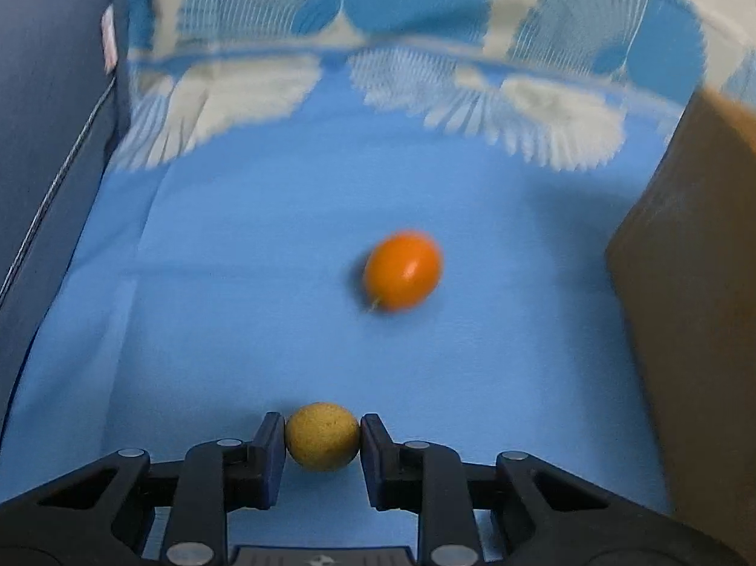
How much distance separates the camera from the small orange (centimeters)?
21.0 cm
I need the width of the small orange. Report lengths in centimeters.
4.2 cm
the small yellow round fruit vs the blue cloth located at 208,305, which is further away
the blue cloth
